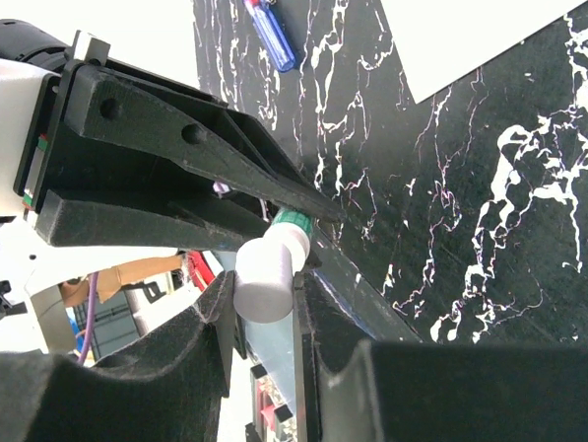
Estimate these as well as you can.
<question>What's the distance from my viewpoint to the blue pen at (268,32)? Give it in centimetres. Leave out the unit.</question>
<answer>44.3</answer>
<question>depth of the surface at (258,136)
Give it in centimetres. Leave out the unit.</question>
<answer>22.2</answer>
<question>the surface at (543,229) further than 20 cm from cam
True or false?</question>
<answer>true</answer>
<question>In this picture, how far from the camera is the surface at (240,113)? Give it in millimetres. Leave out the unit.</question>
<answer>220</answer>
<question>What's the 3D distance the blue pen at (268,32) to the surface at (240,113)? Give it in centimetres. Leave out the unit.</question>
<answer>26.3</answer>
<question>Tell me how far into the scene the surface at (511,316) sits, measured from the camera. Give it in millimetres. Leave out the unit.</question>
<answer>294</answer>
